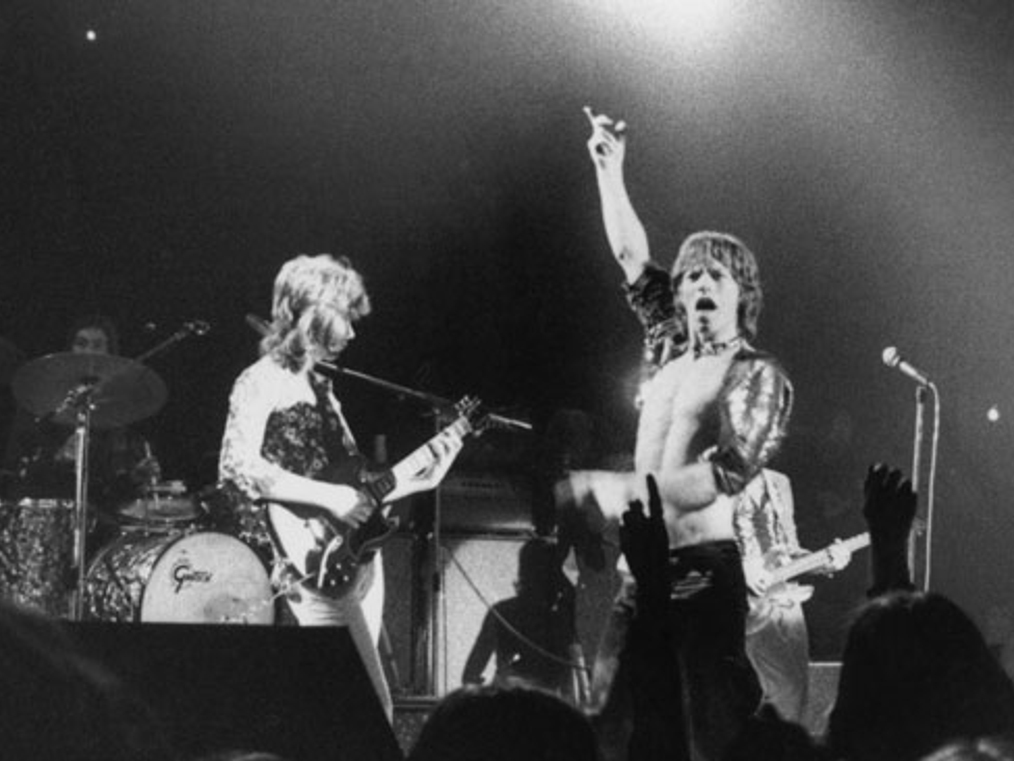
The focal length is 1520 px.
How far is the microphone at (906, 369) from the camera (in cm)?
701.6
